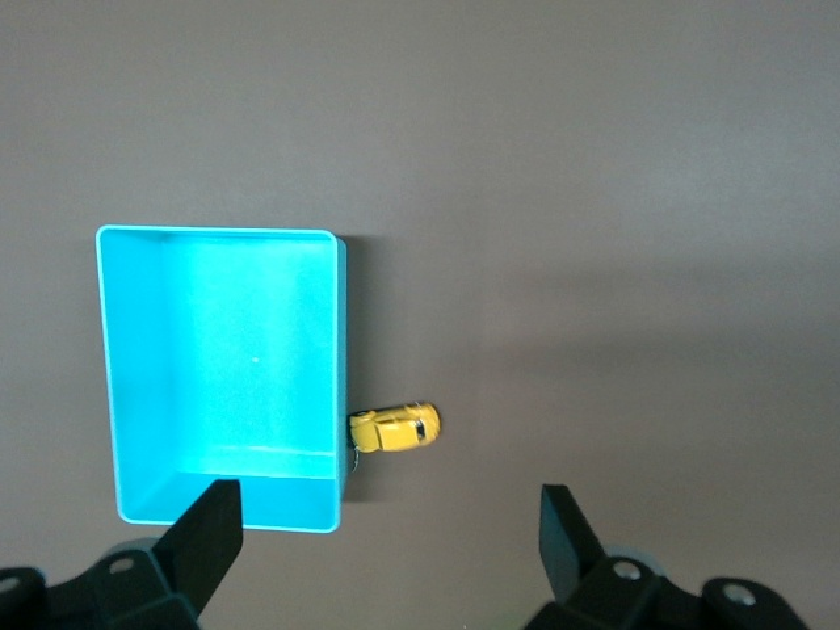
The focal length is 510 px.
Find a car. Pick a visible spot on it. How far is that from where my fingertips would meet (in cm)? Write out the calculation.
Where the fingertips would meet: at (392, 512), depth ≈ 16.4 cm
Car: at (395, 428), depth ≈ 59.3 cm
Ahead = object depth − fingertip depth = 59.3 − 16.4 = 42.9 cm
Right of the fingertips ≈ -2.3 cm
Down from the fingertips ≈ 6.3 cm
Straight-line distance = √(ahead² + right² + down²) = √(42.9² + (-2.3)² + 6.3²) = 43.4 cm
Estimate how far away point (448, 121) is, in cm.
56.7
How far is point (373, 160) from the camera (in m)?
0.58
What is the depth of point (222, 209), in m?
0.59
